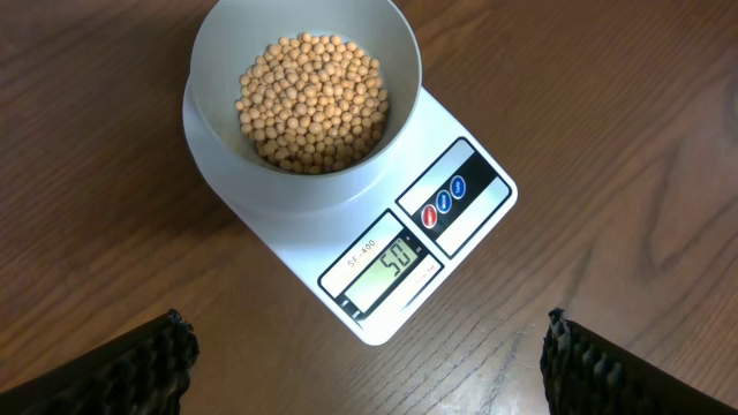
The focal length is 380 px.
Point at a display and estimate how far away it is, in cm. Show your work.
Location: (398, 257)
Opposite edges: (352, 303), (409, 246)
Size in the image = sqrt((409 - 352)^2 + (303 - 246)^2) = 81 px
Real size: about 5.2 cm
Depth = focal length * real size / size in the image = 380 * 5.2 / 81 = 24.4 cm
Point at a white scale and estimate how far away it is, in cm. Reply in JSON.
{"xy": [373, 247], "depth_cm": 24.7}
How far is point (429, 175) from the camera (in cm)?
25.7
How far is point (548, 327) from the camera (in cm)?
26.5
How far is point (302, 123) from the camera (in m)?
0.219
